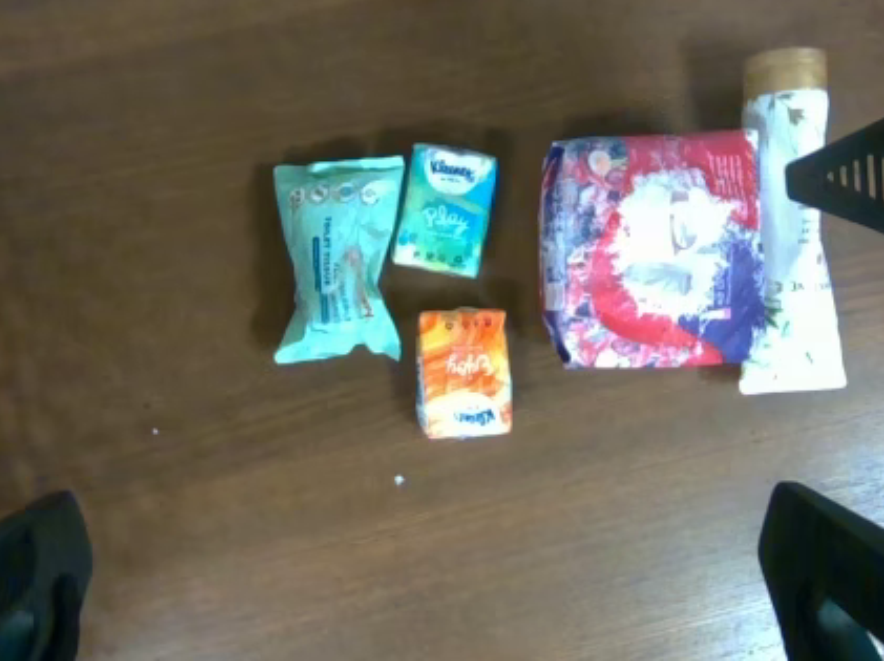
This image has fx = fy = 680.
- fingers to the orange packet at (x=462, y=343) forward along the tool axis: 28 cm
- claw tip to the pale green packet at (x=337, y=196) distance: 32 cm
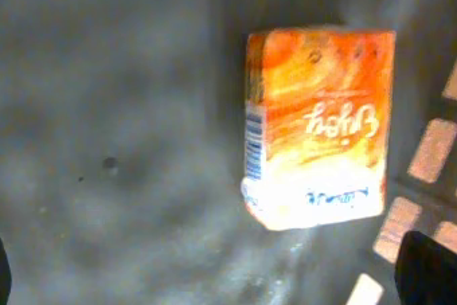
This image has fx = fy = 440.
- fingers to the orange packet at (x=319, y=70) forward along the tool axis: 8 cm
